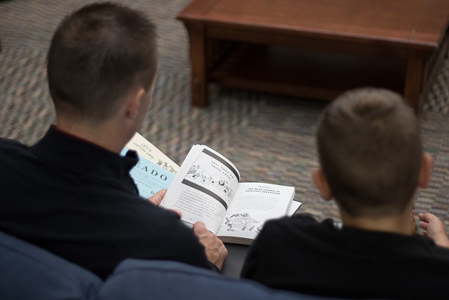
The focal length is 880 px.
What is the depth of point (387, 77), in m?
3.37
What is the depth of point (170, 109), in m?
3.42
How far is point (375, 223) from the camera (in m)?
1.52
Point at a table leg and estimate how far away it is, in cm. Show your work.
Location: (198, 64)
Edges: (196, 23), (200, 106)
Size in the image = √((200 - 196)² + (106 - 23)²) = 83 px
Physical size ≈ 31.2 cm
Depth = focal length · physical size / size in the image = 880 · 31.2 / 83 = 330.8 cm
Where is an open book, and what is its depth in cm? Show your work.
Location: (224, 197)
Edges: (173, 180), (284, 215)
Size in the image = √((284 - 173)² + (215 - 180)²) = 116 px
Physical size ≈ 26.7 cm
Depth = focal length · physical size / size in the image = 880 · 26.7 / 116 = 202.6 cm
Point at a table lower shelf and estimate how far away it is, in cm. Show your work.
Location: (304, 71)
Edges: (212, 68), (404, 76)
Size in the image = √((404 - 212)² + (76 - 68)²) = 192 px
Physical size ≈ 75.9 cm
Depth = focal length · physical size / size in the image = 880 · 75.9 / 192 = 347.9 cm
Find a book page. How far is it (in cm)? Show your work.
Location: (203, 187)
Edges: (191, 224), (215, 151)
Size in the image = √((215 - 191)² + (224 - 151)²) = 77 px
Physical size ≈ 17.6 cm
Depth = focal length · physical size / size in the image = 880 · 17.6 / 77 = 201.1 cm
